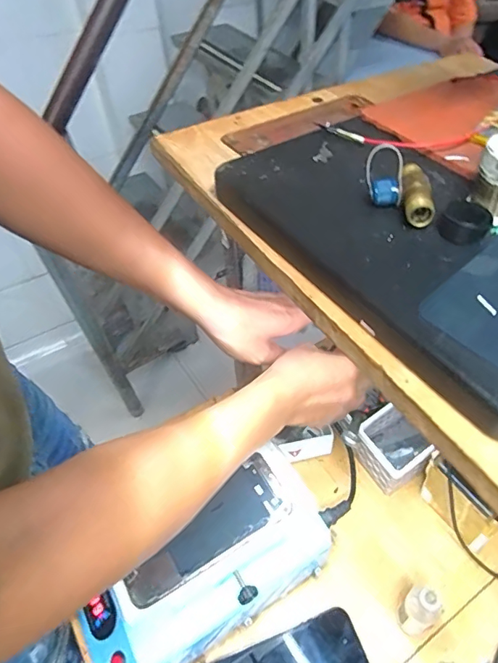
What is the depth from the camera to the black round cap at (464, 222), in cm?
29.1
